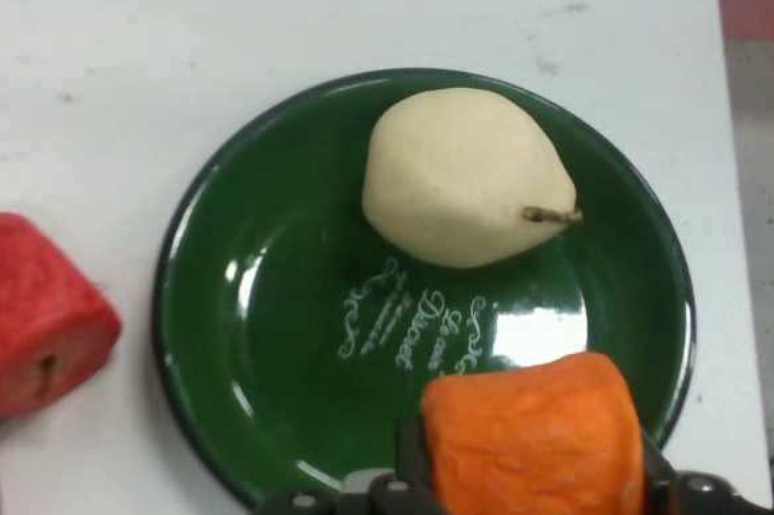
> Hey, how would you shift the pear at x=469, y=185 so it ends up where the green plate at x=304, y=334 is? Use the camera's left/right, up/down and forward/back.
0.068 m to the left, 0.060 m down and 0.038 m forward.
> Is the width of the pear greater than 0.034 m?
Yep.
